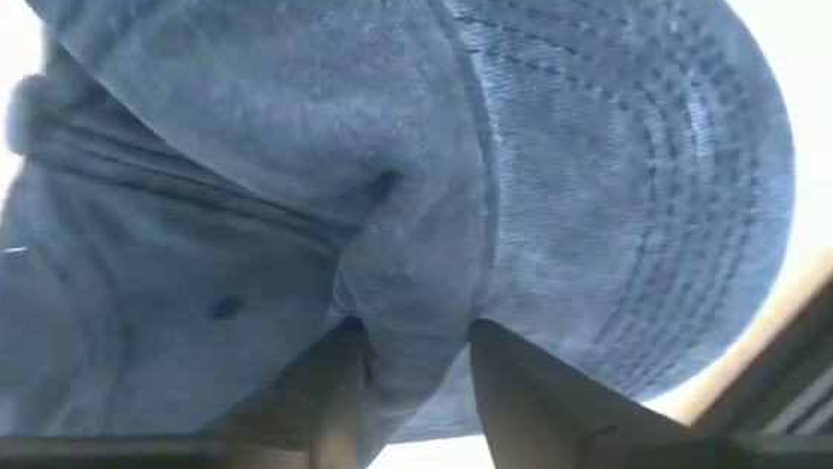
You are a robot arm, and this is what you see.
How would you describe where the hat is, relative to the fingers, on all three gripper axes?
Left: 4 mm, up: 42 mm and back: 11 mm
